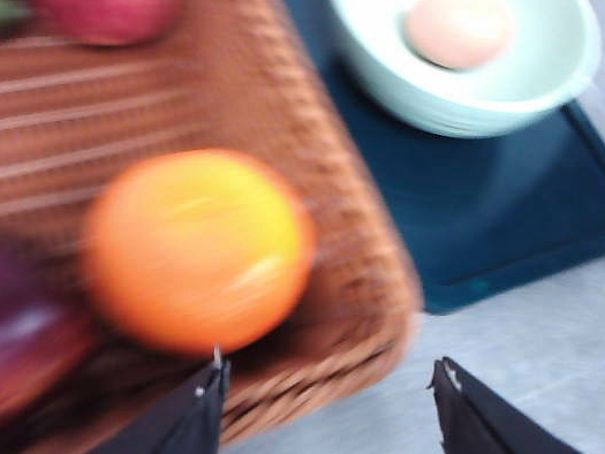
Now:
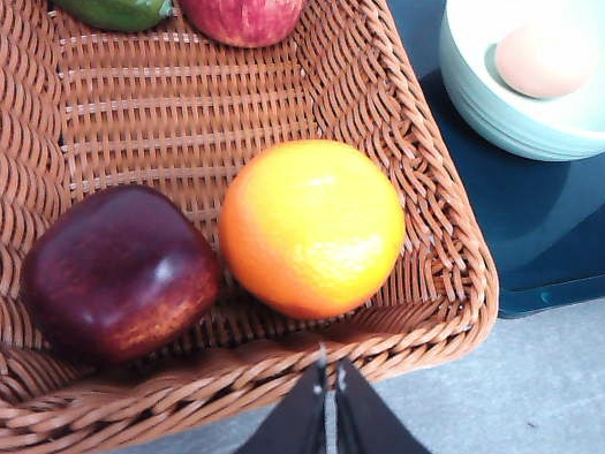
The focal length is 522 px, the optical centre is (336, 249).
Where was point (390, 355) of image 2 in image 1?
[298, 392]
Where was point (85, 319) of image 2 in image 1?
out of view
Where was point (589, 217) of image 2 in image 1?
[523, 192]
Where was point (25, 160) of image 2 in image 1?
out of view
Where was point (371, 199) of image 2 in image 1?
[260, 215]
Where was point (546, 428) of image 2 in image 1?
hidden
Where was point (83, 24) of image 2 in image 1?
out of view
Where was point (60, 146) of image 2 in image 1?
out of view
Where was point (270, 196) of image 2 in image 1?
[137, 225]
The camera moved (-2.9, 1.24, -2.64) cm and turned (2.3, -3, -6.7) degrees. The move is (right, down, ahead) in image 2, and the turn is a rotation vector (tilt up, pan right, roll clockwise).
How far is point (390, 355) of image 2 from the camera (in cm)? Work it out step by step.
In image 1: (298, 392)
Lens distortion: small
Without the rotation = (298, 392) rotated by (-2.3, 3, 6.7) degrees = (307, 410)
Parallax in x = 307 - 390 = -83 px
Pixels from centre = 307 - 336 = -29 px
Depth = (focal length * move right - pixels from centre * move ahead) / parallax = (522 * (-2.9) - (-29) * (-2.64)) / (-83) = (-1513.8 - 76.56) / (-83) = -1590.36 / (-83) = 19.2 cm
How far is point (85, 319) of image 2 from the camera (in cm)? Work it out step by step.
In image 1: out of view, so can't triangulate
Depth by eye: about 17.1 cm
